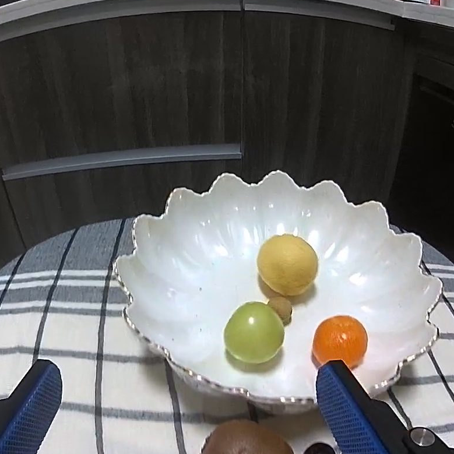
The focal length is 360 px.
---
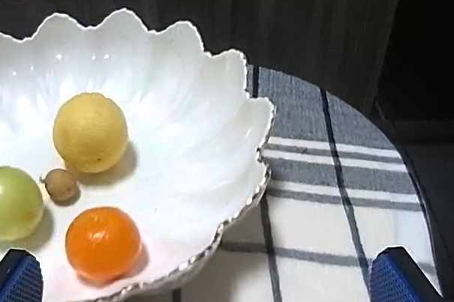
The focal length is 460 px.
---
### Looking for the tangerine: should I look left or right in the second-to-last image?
right

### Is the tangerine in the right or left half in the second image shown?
left

